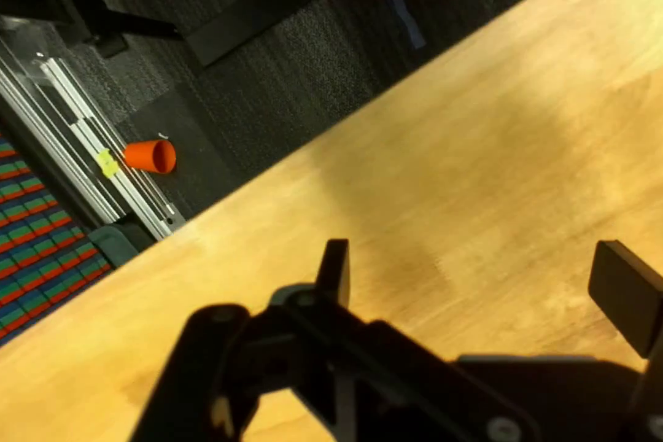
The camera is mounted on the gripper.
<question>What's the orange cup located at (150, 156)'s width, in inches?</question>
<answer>Approximately 3.1 inches.</answer>
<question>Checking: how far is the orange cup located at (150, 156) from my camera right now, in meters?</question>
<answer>1.121 meters from the camera.</answer>
